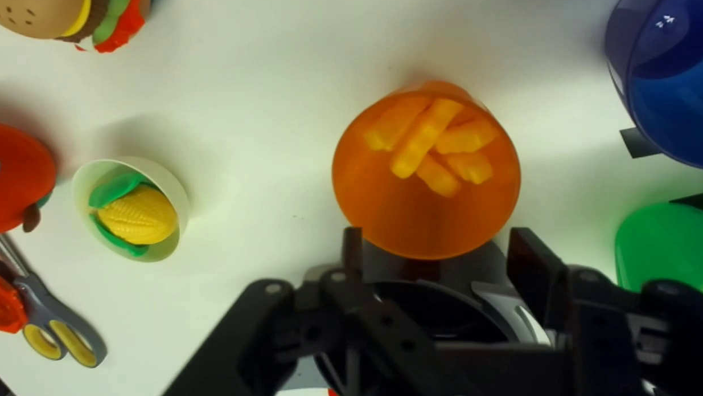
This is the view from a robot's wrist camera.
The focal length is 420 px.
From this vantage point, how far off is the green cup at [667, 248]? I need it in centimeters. 20.4 cm
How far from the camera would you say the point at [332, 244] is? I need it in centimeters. 30.6 cm
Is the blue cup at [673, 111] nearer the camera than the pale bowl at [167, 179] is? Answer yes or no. yes
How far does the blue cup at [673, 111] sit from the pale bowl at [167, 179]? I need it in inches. 11.4 in
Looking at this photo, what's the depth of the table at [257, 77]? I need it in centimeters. 25.7 cm
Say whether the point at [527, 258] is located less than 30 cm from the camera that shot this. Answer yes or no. yes
